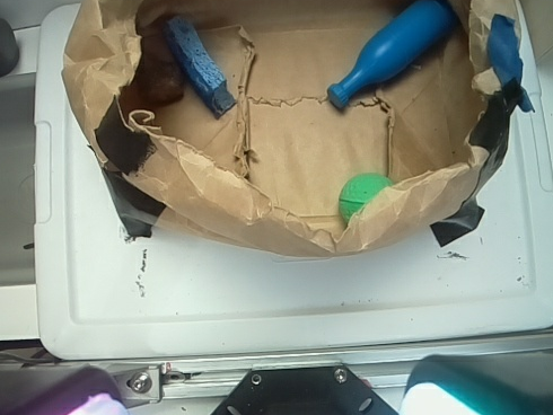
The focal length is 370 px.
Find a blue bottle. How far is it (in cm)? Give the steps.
Position in the image: (427, 19)
Edges: (376, 35), (402, 69)
Size in the image = √((402 − 376)² + (69 − 35)²) = 43 px
Actual size ≈ 3.1 cm
Distance from the camera = focal length × actual size ÷ size in the image = 370 × 3.1 ÷ 43 = 26.7 cm
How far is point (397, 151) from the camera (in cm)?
26.7
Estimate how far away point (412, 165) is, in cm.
26.7
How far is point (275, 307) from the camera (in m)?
0.277
